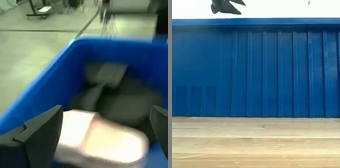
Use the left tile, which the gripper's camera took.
- remaining fingertip advance to the pink slide at [101, 139] in centimetres? Number only.
= 21
- Wrist camera view: which way, up or down, to aim the gripper at the pink slide at [101, 139]?
= down
